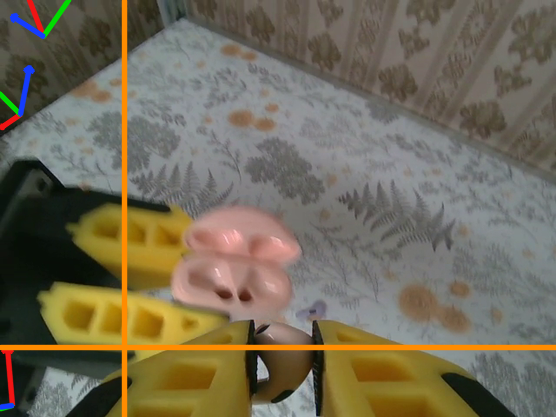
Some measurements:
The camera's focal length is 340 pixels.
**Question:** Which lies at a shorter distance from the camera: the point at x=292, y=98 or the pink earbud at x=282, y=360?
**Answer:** the pink earbud at x=282, y=360

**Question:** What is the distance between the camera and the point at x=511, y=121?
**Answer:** 491 mm

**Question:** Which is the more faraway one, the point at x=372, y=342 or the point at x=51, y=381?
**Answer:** the point at x=51, y=381

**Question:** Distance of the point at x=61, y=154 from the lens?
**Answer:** 499 mm

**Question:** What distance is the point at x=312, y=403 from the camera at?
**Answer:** 336 mm

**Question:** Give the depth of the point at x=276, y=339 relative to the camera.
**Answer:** 85 mm

